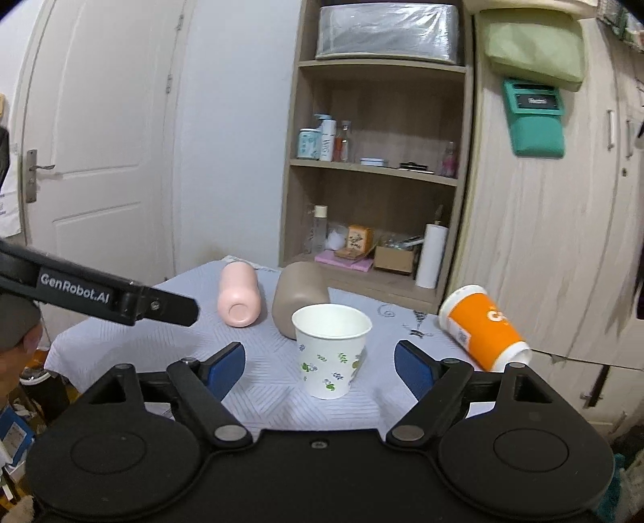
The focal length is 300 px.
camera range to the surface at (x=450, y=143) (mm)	843
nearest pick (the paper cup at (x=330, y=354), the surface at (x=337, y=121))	paper cup at (x=330, y=354)
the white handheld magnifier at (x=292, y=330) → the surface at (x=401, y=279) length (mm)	Not visible.
